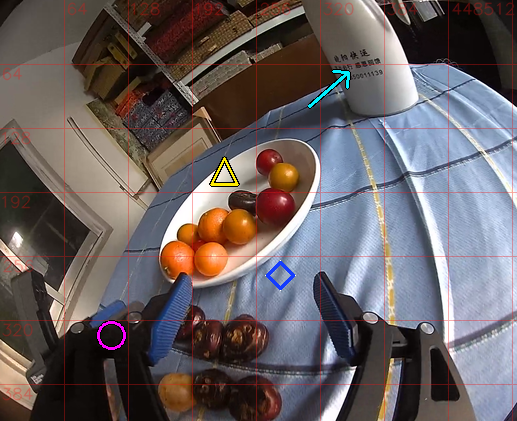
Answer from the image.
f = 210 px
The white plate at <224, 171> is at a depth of 38 cm.
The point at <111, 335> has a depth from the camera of 6 cm.
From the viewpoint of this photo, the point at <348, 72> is 26 cm away.
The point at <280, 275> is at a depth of 20 cm.
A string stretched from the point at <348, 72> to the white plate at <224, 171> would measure 28 cm.
